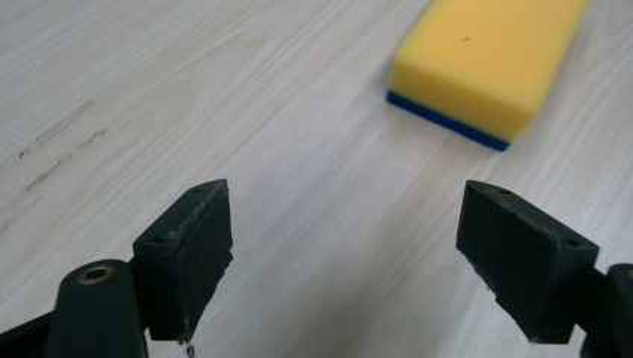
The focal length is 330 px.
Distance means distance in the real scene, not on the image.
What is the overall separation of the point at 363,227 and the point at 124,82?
0.590 ft

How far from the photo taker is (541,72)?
0.145 meters

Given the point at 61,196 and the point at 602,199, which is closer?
the point at 602,199

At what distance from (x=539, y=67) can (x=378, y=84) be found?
0.263ft

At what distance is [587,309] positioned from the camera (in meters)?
0.064

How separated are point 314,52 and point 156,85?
10.4 cm

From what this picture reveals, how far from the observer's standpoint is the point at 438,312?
0.455 ft

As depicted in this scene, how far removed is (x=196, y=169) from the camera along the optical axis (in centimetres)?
17.8

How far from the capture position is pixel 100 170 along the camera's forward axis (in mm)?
183

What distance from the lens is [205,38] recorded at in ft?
0.730

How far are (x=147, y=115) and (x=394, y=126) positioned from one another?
0.149 meters

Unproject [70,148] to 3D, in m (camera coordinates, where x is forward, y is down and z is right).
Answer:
(0.191, -0.018, -0.146)

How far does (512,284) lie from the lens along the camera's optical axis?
7.7 cm

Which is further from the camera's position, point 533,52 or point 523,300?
point 533,52

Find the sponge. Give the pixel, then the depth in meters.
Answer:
[484,60], 0.150 meters

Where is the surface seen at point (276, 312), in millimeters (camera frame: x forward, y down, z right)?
(144, 59, -18)

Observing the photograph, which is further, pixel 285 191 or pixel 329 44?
pixel 329 44

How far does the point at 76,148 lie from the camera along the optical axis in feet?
0.627
